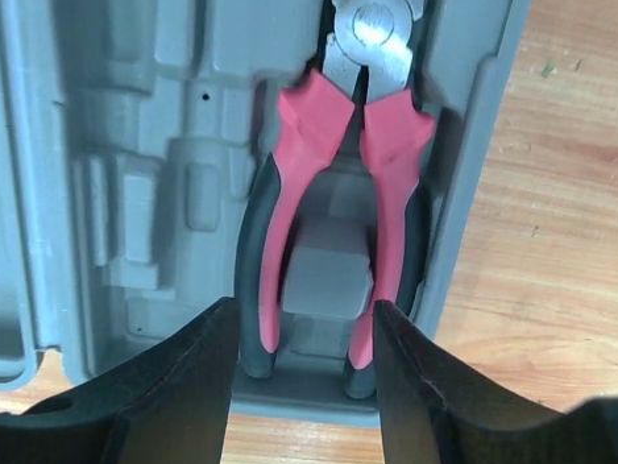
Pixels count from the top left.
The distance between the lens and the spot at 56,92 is 14 centimetres.
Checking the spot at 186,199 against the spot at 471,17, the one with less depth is the spot at 471,17.
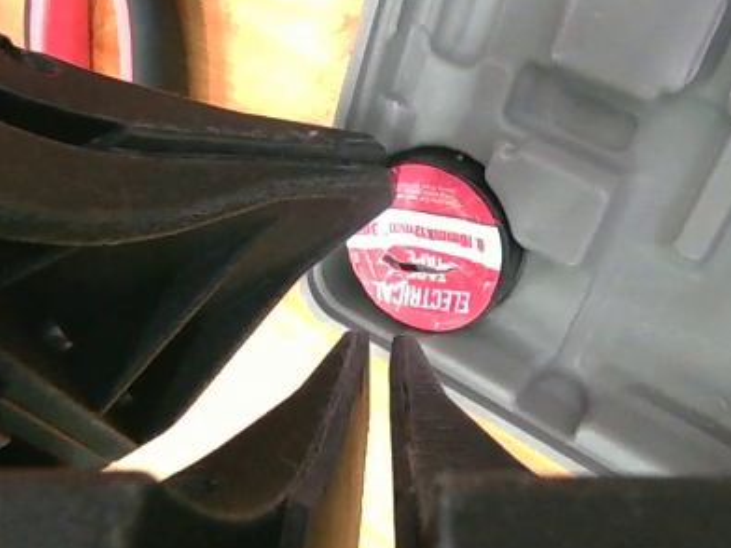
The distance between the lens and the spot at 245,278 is 15 centimetres.
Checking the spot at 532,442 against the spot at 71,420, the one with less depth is the spot at 71,420.
